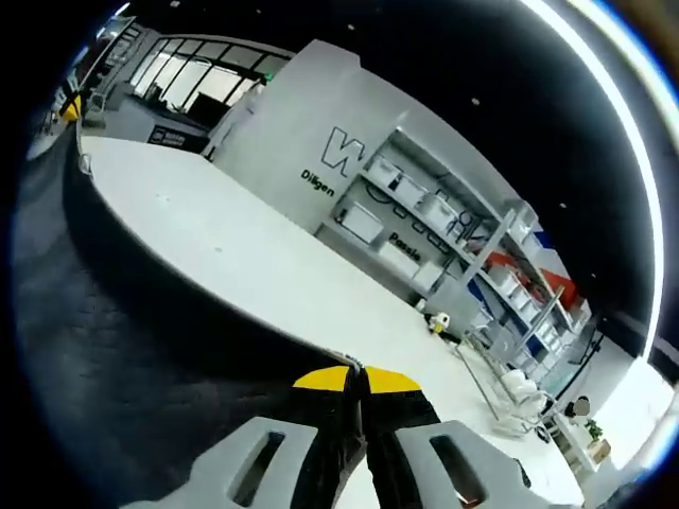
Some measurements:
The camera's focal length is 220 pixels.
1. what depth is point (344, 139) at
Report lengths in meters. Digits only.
2.37
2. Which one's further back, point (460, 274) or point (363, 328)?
point (460, 274)
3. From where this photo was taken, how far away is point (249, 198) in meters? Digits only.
0.83
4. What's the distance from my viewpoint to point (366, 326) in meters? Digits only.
0.55
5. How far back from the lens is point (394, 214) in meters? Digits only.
2.59
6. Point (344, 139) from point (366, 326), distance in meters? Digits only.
2.46
